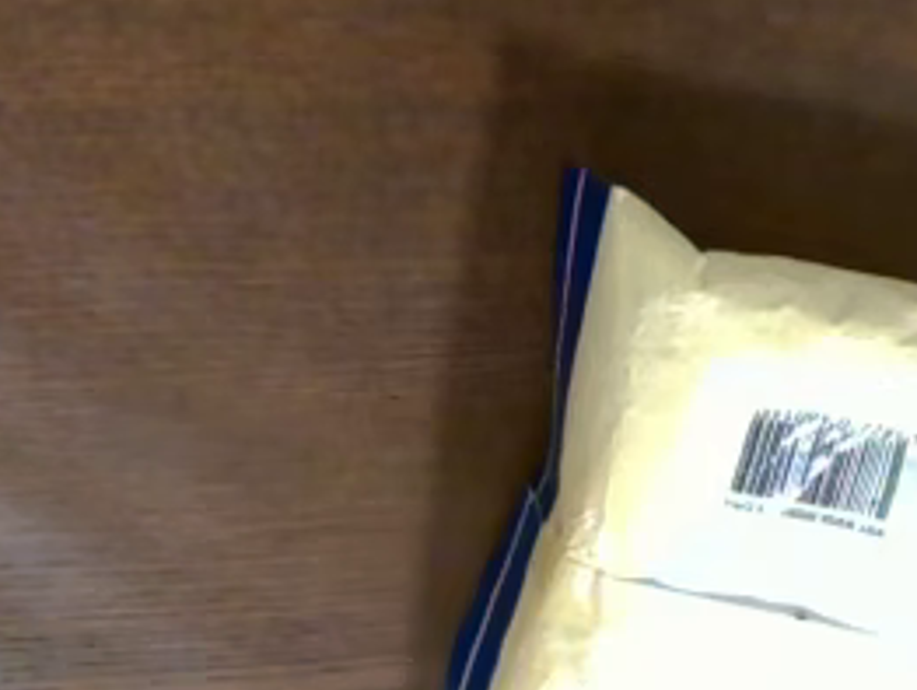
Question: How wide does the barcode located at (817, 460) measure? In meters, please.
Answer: 0.014 meters.

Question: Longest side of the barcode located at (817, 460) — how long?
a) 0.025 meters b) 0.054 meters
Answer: a

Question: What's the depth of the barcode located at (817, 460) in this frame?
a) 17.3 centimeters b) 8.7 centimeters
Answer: a

